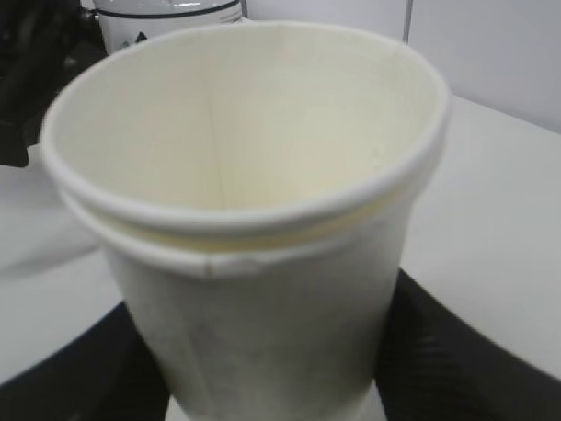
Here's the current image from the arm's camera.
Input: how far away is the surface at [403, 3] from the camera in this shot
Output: 0.443 m
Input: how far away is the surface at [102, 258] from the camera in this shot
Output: 0.259 m
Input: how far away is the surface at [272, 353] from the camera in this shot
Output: 0.075 m
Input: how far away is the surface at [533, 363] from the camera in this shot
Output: 0.192 m
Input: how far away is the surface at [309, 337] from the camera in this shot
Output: 0.075 m
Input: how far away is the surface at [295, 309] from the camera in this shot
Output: 0.067 m
